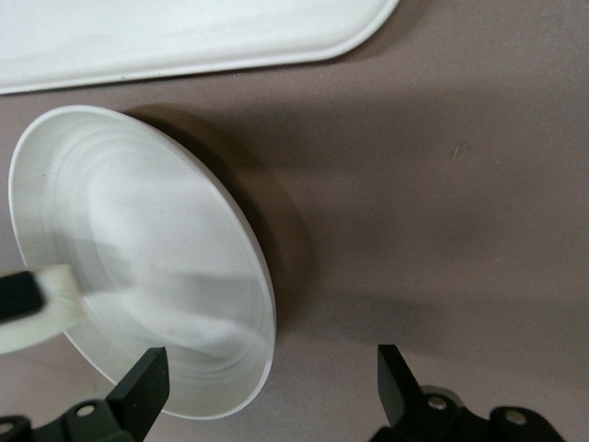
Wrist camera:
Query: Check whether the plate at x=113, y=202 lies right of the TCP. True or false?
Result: false
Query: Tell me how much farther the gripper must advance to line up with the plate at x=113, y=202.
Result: Roughly 6.9 cm.
